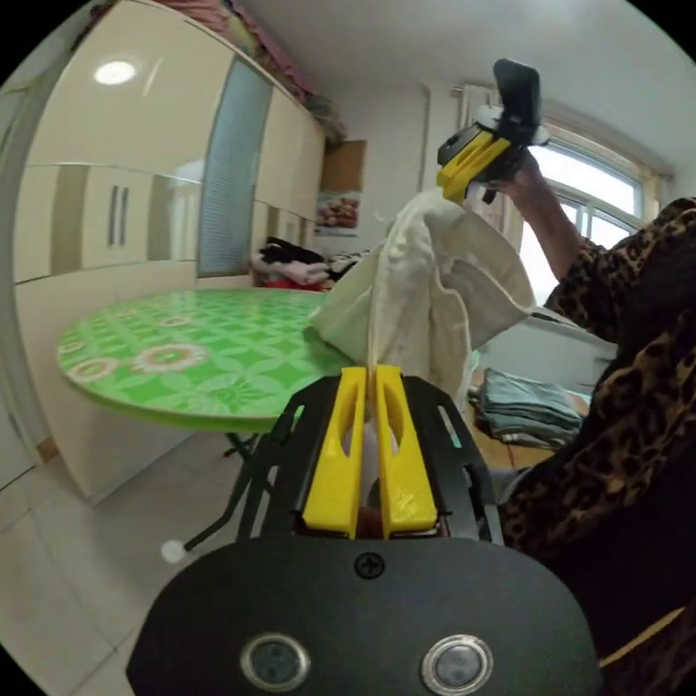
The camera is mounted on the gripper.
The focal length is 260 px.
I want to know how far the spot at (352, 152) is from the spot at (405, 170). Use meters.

about 0.63 m

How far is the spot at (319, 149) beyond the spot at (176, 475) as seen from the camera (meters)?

about 1.15 m

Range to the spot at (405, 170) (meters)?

about 2.30 m

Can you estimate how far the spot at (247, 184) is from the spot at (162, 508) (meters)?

about 1.96 m

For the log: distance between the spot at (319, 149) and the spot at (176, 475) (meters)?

about 3.00 m

